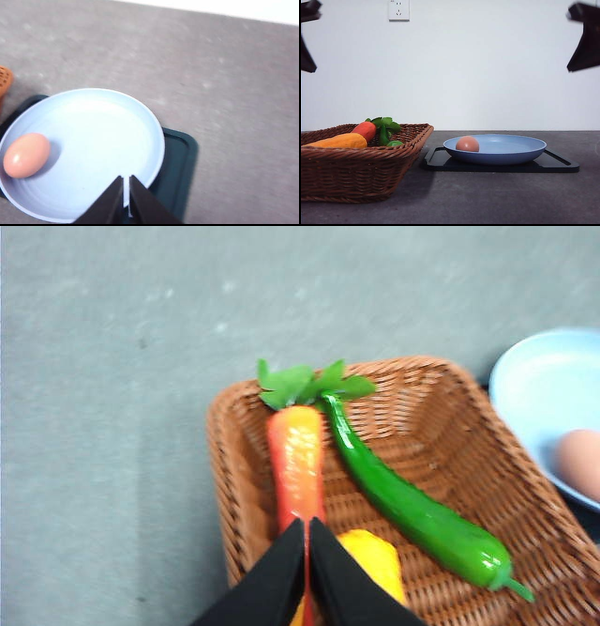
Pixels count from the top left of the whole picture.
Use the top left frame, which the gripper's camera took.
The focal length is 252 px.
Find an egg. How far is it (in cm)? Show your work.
Pixel: (26, 154)
Opposite edges: (13, 142), (40, 169)
Span in pixels = √((40 - 13)² + (169 - 142)²) = 38 px
Real span ≈ 4.3 cm
Distance = focal length · real span / span in pixels = 252 · 4.3 / 38 = 28.5 cm
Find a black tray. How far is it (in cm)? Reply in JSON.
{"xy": [179, 156], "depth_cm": 32.4}
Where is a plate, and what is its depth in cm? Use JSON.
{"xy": [81, 151], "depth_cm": 32.5}
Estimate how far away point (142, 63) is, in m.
0.47
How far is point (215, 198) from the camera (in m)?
0.29
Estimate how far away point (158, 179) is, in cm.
30.1
